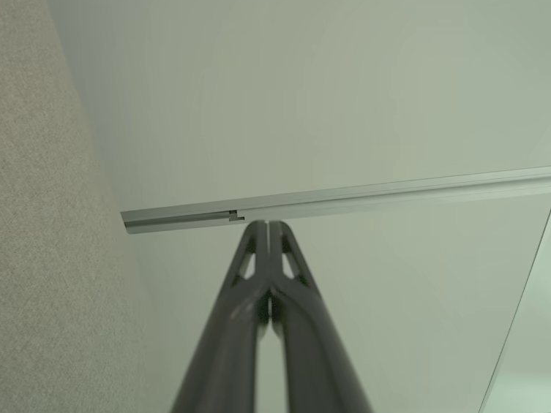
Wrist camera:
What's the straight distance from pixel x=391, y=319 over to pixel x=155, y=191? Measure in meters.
My estimate is 0.717 meters.

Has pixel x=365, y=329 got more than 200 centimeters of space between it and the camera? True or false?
False.

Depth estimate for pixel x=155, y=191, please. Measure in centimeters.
The depth is 74.4 centimeters.

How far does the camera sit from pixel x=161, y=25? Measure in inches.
I'd estimate 23.1 inches.

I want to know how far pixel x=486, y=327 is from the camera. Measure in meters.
The camera is 1.042 meters from pixel x=486, y=327.

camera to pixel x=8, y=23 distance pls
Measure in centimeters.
24.7 centimeters from the camera.

